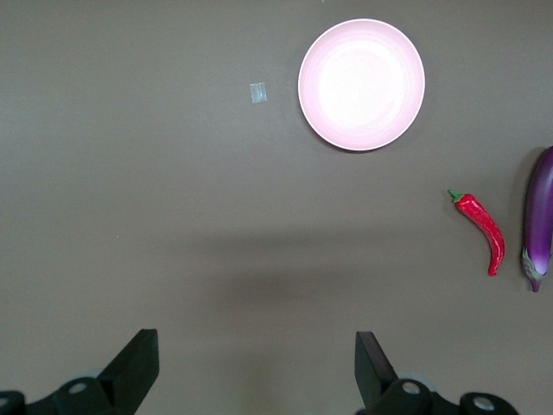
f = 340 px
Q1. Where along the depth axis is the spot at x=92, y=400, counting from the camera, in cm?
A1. Around 9.7 cm.

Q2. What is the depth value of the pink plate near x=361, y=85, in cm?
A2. Around 53.6 cm.

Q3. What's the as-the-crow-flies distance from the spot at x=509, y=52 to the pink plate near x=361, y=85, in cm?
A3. Around 23.9 cm.

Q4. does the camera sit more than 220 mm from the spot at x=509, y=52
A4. Yes.

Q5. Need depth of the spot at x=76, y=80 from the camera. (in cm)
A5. Around 54.4 cm.

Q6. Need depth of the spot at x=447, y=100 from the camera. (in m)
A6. Around 0.542 m.

